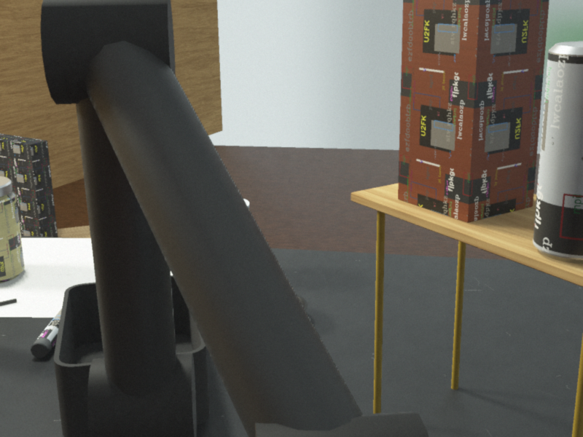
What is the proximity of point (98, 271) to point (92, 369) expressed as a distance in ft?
0.249

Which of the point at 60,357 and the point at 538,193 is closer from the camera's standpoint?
the point at 538,193

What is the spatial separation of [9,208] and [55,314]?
17.5 centimetres

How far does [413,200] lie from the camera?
24.72 inches

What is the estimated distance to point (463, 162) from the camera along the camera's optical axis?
574mm

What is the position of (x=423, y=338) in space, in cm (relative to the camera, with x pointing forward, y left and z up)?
(87.0, -14.6, -13.2)

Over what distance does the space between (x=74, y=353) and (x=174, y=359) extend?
357 mm

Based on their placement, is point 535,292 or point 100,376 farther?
point 535,292

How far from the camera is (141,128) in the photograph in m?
0.391

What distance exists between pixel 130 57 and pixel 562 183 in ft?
0.883

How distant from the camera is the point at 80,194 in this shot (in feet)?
14.662

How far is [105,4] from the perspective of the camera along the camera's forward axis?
42.3cm

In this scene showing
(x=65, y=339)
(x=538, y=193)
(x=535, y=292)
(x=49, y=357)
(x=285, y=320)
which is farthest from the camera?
(x=535, y=292)

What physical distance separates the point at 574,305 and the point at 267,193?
11.589 feet

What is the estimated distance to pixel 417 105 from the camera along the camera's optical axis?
0.605 m

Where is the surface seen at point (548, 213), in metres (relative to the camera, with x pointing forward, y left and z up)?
(0.500, -0.163, 0.003)

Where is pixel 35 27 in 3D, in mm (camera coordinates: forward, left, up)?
(4332, 1405, 1049)

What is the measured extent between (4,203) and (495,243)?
701 millimetres

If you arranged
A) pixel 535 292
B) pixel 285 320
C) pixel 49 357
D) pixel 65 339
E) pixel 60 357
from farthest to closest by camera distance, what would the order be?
1. pixel 535 292
2. pixel 49 357
3. pixel 65 339
4. pixel 60 357
5. pixel 285 320

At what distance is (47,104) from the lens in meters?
4.482

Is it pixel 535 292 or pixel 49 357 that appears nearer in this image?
pixel 49 357

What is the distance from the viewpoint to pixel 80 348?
2.794 feet

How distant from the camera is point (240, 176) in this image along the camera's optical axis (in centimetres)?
481.2
